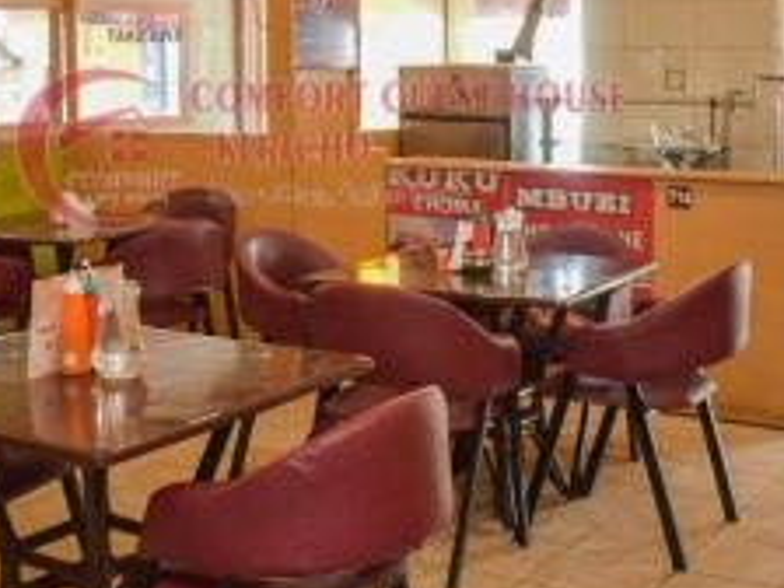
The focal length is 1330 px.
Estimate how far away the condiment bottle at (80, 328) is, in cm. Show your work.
Opposite edges: (81, 269), (76, 375)
Physical size ≈ 22.2 cm
Size in pixels = √((81 − 76)² + (375 − 269)²) = 106 px
Depth = focal length × physical size ÷ size in pixels = 1330 × 22.2 ÷ 106 = 278.5 cm
